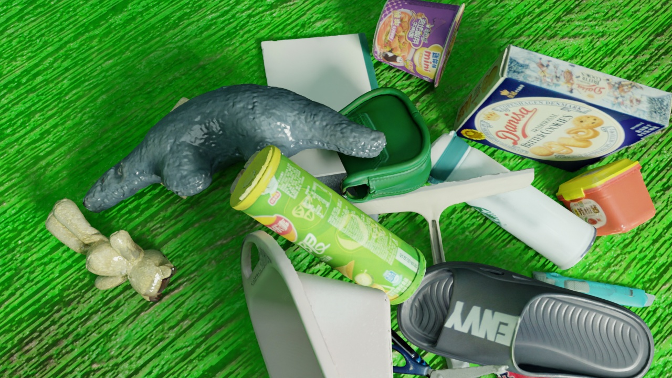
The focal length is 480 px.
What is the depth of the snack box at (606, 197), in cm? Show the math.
Opposite edges: (557, 196), (641, 167)
Actual span across the line of sight ≈ 11.3 cm
Span in pixels = √((641 - 557)² + (196 - 167)²) = 89 px
Depth = focal length · actual span / span in pixels = 480 · 11.3 / 89 = 60.9 cm
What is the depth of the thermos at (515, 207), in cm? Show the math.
Opposite edges: (431, 148), (585, 254)
Actual span across the line of sight ≈ 23.8 cm
Span in pixels = √((585 - 431)² + (254 - 148)²) = 187 px
Depth = focal length · actual span / span in pixels = 480 · 23.8 / 187 = 61.1 cm
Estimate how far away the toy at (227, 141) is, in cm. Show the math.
Opposite edges: (83, 200), (384, 135)
Actual span across the line of sight ≈ 35.4 cm
Span in pixels = √((384 - 83)² + (200 - 135)²) = 308 px
Depth = focal length · actual span / span in pixels = 480 · 35.4 / 308 = 55.2 cm
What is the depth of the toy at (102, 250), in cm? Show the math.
Opposite edges: (46, 219), (163, 290)
Actual span across the line of sight ≈ 15.6 cm
Span in pixels = √((163 - 46)² + (290 - 219)²) = 137 px
Depth = focal length · actual span / span in pixels = 480 · 15.6 / 137 = 54.7 cm
